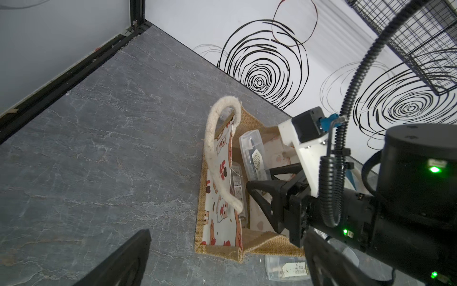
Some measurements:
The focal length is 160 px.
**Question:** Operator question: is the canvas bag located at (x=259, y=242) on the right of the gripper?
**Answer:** Yes.

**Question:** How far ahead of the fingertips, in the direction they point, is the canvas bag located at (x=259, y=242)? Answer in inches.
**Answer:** 2.3 inches.

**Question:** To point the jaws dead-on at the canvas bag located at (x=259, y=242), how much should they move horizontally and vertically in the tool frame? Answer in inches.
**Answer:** 1.5 inches right and 3.8 inches down.

